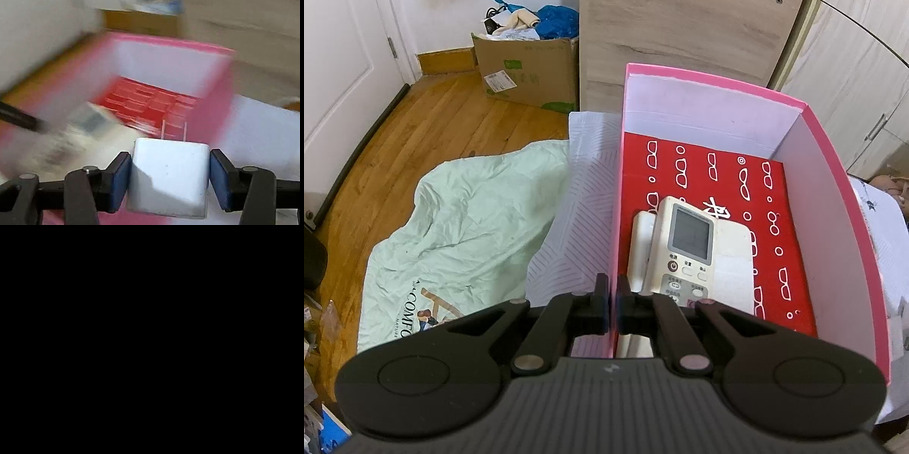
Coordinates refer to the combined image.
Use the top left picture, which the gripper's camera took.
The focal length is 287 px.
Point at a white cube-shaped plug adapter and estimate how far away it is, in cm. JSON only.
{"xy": [169, 178], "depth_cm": 12.5}
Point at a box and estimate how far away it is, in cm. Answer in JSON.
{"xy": [211, 96], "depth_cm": 35.3}
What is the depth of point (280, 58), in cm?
71.5
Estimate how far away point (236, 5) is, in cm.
70.2
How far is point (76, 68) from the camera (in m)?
0.418
